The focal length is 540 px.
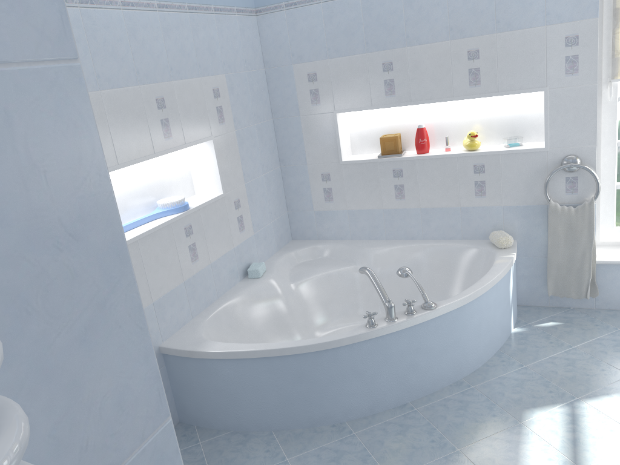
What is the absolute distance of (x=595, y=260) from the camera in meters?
3.14

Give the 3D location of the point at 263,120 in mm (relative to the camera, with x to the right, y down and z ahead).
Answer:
(-309, -746, 3586)

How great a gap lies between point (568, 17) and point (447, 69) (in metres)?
0.67

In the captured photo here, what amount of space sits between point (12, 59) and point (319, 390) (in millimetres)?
2321

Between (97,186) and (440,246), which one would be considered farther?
(440,246)

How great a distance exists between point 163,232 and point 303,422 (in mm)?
1148

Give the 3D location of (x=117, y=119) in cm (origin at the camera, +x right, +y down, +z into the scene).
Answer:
(-86, -50, 239)

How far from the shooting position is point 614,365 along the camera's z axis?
270cm

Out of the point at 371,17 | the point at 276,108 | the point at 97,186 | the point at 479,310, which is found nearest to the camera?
the point at 97,186

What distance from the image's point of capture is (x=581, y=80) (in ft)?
9.52

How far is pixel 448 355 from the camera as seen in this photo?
2696 millimetres

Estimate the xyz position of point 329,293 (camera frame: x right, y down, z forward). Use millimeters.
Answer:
(127, 398, 3477)

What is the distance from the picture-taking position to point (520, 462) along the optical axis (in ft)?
7.13

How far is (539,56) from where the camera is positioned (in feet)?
9.65

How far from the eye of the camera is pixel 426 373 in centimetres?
265

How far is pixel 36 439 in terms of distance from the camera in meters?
0.39

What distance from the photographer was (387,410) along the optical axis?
2616mm

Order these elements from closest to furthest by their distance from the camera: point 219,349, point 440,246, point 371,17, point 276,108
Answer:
point 219,349, point 371,17, point 440,246, point 276,108

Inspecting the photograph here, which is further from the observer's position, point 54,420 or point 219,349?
point 219,349

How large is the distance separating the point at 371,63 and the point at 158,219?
5.30ft

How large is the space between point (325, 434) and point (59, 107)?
2362mm

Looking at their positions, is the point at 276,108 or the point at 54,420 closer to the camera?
the point at 54,420

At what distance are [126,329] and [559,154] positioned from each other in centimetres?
308
